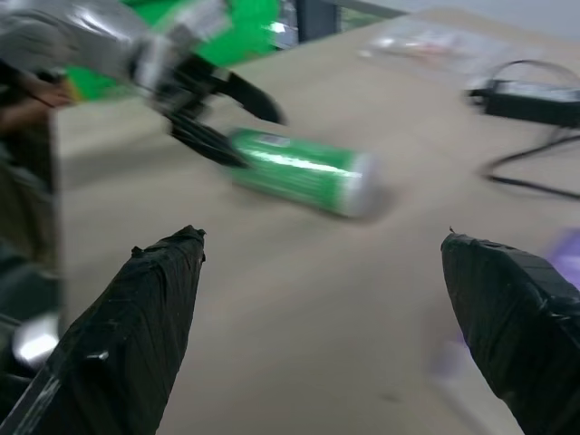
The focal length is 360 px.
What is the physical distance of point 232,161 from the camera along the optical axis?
0.318 meters

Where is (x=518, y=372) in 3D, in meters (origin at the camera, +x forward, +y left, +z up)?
(0.068, -0.045, -0.030)

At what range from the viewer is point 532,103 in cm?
38.8

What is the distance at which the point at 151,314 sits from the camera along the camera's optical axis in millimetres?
68

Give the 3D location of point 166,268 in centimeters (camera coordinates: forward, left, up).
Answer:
(7.6, 2.5, -1.1)

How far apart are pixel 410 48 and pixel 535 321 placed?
593 millimetres

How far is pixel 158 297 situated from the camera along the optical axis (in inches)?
2.80

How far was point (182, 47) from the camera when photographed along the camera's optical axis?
29.9 cm

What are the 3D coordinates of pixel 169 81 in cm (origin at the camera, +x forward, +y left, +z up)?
(30.9, 10.0, 11.8)

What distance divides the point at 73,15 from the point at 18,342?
285 millimetres

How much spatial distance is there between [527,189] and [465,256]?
0.960ft

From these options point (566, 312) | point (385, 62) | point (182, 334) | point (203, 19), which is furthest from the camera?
point (385, 62)

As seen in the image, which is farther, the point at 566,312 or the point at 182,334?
the point at 182,334

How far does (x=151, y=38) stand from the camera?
11.63 inches

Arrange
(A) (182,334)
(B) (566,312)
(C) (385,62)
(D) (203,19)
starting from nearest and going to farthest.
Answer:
(B) (566,312) < (A) (182,334) < (D) (203,19) < (C) (385,62)

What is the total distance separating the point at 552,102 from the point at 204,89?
36.3 cm

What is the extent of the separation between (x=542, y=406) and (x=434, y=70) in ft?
1.750

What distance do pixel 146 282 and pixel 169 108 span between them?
27.1 centimetres

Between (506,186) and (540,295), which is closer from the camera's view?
(540,295)

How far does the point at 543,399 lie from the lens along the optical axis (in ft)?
0.205

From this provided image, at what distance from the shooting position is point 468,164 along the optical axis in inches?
13.99

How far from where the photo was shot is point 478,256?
0.083 m

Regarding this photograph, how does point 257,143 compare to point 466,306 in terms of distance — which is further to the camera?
point 257,143
